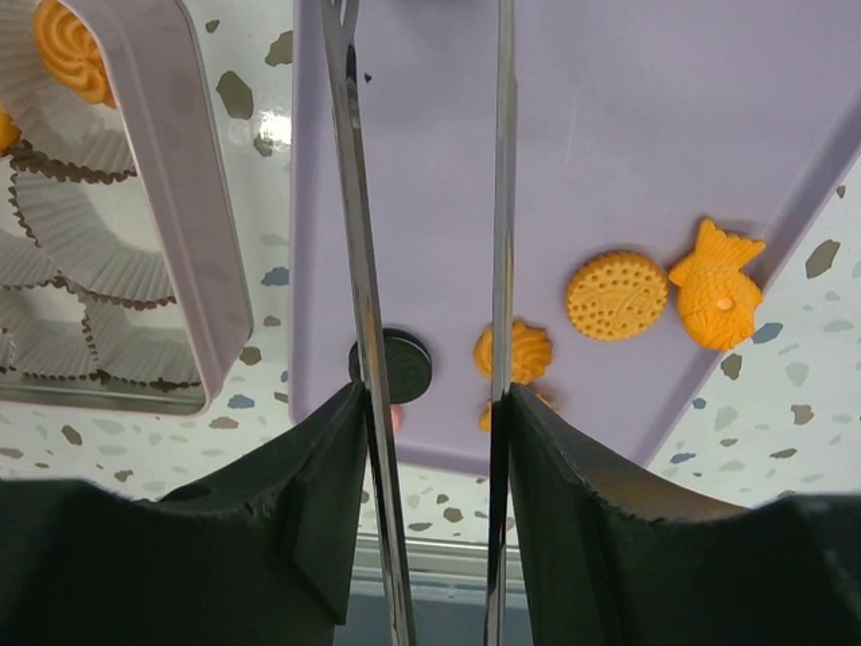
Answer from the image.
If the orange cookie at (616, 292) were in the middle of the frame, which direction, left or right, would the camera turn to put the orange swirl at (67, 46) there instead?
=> Left.
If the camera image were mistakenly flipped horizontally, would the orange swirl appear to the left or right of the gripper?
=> Right.
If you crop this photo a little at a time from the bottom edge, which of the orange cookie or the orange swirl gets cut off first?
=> The orange cookie.
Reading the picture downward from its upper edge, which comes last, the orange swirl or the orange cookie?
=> The orange cookie.
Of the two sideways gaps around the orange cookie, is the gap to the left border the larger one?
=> Yes.
